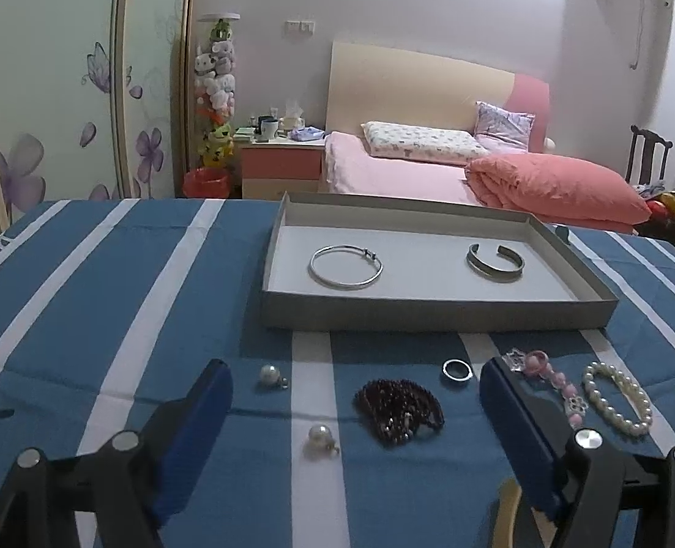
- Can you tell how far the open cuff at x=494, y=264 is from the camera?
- 0.393 m
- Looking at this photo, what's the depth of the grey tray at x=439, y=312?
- 0.275 m
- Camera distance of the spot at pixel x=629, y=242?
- 0.512 m
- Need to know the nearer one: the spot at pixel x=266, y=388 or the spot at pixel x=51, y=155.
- The spot at pixel x=266, y=388
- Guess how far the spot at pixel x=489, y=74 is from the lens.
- 1.994 m
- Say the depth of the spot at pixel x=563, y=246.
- 0.383 m
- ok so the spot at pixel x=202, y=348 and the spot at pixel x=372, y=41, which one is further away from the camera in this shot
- The spot at pixel x=372, y=41
